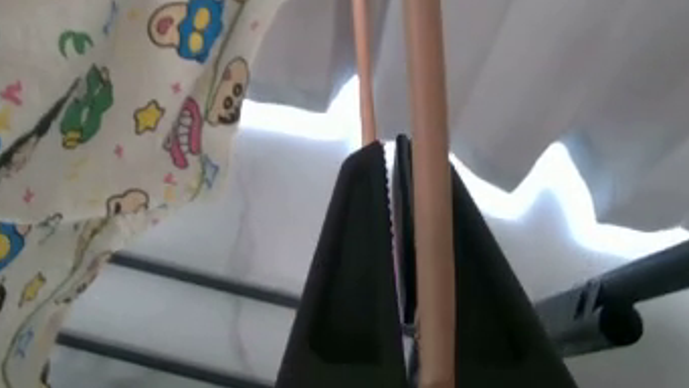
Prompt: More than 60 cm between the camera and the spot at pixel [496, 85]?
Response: Yes.

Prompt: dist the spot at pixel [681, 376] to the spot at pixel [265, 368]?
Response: Roughly 71.2 cm in a straight line.

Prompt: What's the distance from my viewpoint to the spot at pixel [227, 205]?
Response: It's 113.9 cm away.

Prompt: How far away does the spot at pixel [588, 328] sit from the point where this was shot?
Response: It's 38.1 cm away.

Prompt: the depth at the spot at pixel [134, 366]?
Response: Close to 106.1 cm.

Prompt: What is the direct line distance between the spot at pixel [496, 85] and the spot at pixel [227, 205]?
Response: approx 49.6 cm

